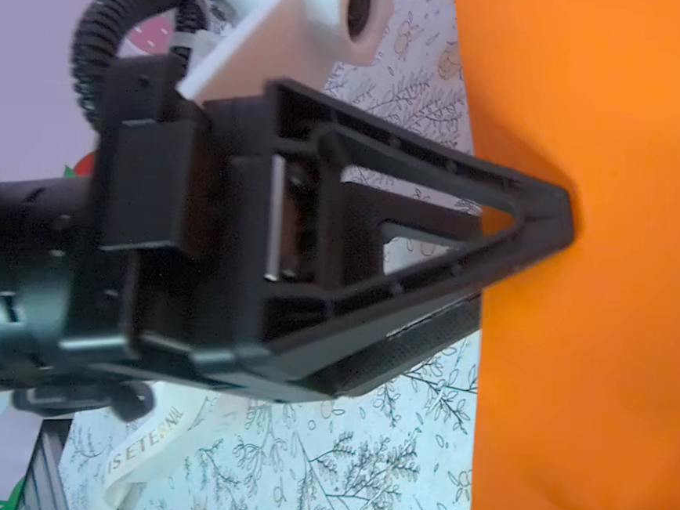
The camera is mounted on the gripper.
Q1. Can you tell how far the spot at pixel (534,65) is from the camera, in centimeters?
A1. It's roughly 13.7 cm from the lens.

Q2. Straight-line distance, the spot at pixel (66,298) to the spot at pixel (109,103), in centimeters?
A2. The distance is about 4.0 cm.

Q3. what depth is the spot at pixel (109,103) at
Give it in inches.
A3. Somewhere near 5.2 in.

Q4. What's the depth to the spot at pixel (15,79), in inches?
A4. The camera is 21.2 in from the spot at pixel (15,79).

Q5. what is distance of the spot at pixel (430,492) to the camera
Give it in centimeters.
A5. Looks like 20.6 cm.

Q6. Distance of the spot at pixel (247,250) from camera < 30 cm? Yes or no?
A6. Yes

